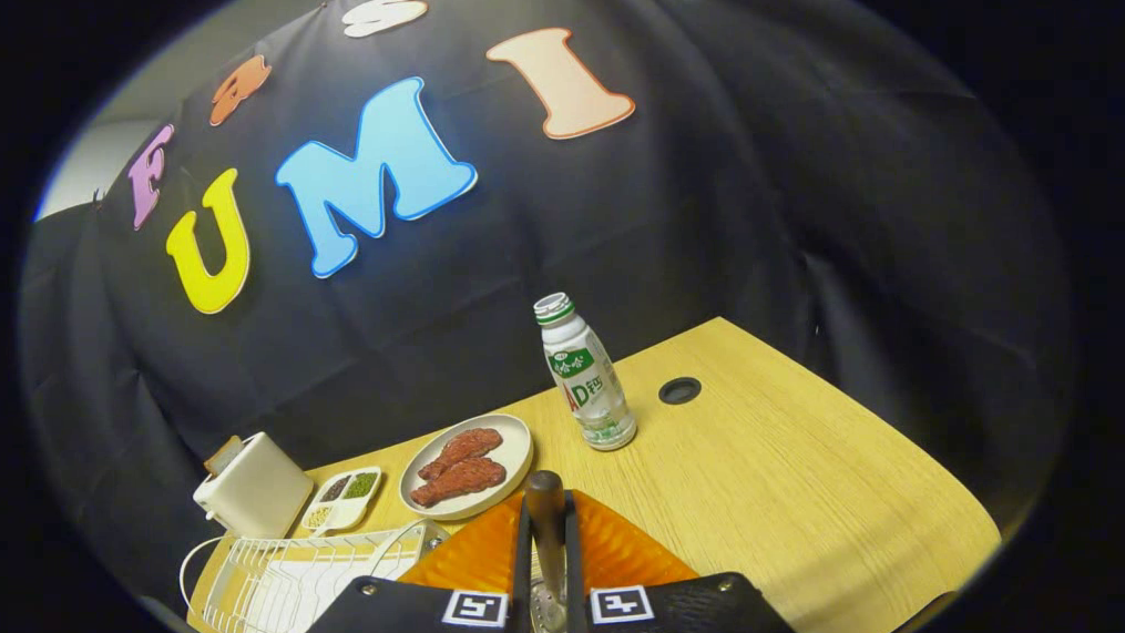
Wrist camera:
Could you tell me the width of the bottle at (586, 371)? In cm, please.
5.8 centimeters
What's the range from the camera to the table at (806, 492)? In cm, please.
20.9 centimeters
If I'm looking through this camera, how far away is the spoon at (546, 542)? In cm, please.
11.9 centimeters
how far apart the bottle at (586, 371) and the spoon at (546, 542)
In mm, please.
222 millimeters
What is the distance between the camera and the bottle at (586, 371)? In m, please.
0.329 meters
